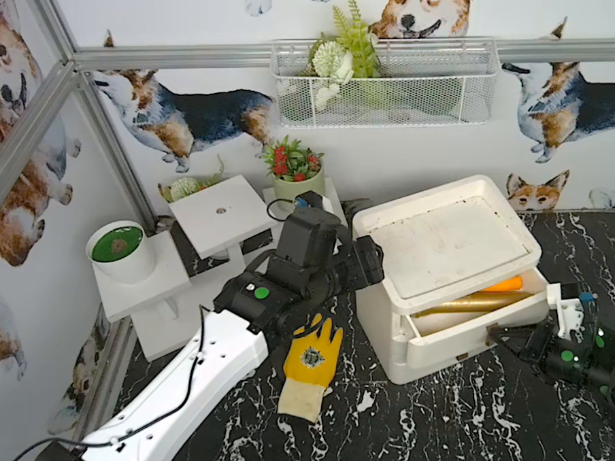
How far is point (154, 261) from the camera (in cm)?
92.7
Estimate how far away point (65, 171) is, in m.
0.926
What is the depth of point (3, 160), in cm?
74.4
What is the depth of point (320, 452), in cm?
87.9
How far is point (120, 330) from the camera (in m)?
1.090
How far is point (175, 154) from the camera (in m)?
1.127
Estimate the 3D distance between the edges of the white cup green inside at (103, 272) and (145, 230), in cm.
9.8
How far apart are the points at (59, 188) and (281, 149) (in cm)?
40.2
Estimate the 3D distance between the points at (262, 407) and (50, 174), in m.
0.555
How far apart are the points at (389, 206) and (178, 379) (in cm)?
49.6
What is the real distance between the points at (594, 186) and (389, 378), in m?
0.709
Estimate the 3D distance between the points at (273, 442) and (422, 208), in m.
0.487
